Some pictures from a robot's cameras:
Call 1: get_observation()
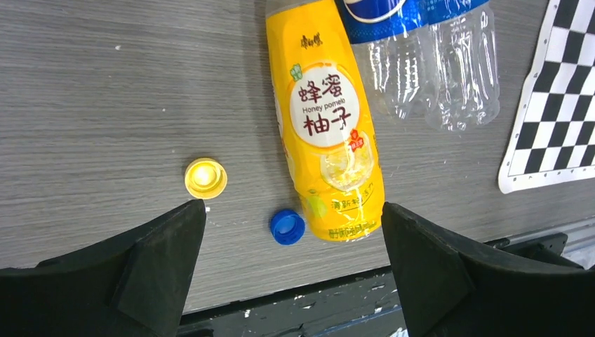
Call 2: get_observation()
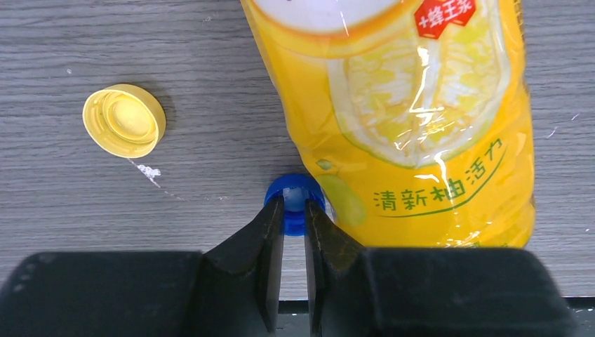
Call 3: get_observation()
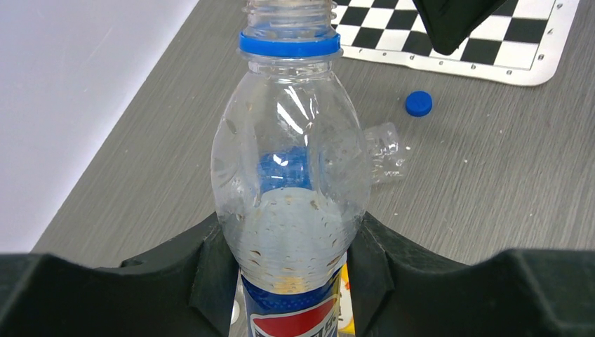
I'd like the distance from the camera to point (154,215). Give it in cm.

45.6 centimeters

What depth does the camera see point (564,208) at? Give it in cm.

28.3 centimeters

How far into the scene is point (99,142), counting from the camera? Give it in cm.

57.0 centimeters

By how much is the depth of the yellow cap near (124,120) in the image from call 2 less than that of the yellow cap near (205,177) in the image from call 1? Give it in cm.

9.9 centimeters

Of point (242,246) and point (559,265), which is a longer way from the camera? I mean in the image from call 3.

Point (242,246)

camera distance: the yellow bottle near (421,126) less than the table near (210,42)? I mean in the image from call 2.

Yes

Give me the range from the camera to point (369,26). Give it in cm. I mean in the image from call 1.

20.4 centimeters

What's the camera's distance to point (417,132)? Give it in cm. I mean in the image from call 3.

36.0 centimeters

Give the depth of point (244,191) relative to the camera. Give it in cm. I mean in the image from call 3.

8.9 centimeters

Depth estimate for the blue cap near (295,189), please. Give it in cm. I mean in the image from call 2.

14.4 centimeters

